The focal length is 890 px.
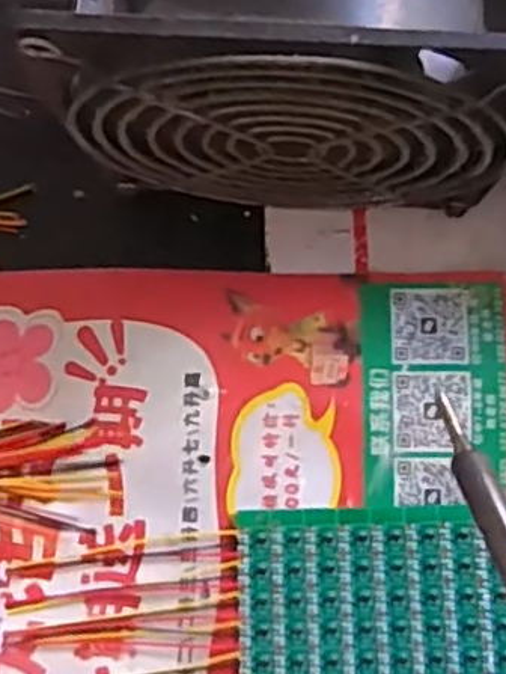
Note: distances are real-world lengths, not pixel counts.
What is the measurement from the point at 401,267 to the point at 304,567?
97 millimetres

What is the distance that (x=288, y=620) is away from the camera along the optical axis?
0.269 metres

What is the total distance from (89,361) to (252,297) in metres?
0.054

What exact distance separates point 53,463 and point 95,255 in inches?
2.63

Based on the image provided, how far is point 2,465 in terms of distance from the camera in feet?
0.909

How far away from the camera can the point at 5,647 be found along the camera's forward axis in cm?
26.8

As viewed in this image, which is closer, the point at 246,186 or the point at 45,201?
the point at 246,186

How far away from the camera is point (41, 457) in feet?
0.913

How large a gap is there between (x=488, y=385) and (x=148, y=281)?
110 millimetres

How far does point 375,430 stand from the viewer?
0.276 m

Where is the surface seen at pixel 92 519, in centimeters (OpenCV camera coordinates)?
(-4.8, 5.5, 27.7)

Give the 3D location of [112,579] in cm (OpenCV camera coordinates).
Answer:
(-4.2, 7.2, 27.4)

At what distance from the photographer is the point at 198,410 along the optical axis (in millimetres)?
277

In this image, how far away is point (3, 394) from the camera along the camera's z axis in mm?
283

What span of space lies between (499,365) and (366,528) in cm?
6.4

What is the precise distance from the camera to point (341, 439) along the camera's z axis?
277 mm

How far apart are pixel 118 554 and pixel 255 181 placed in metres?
0.119

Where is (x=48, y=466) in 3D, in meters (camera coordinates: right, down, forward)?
(-0.062, 0.039, 0.279)

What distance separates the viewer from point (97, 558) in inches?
10.82
